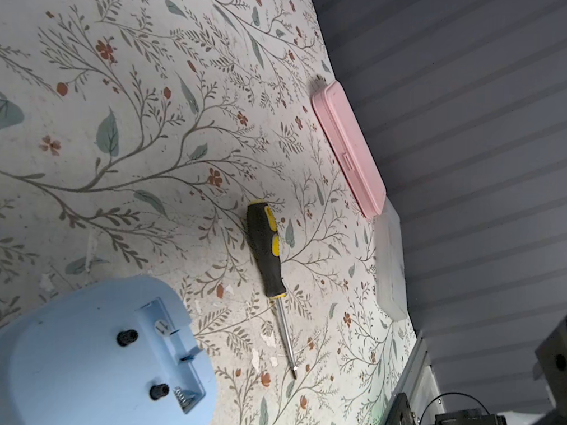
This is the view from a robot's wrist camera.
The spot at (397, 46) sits 68 cm from the camera.
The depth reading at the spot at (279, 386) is 32 cm.
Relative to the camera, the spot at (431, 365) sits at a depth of 70 cm.
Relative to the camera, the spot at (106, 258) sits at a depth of 24 cm.
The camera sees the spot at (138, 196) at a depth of 27 cm.
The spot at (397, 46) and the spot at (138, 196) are 57 cm apart.
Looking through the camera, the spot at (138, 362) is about 19 cm away.
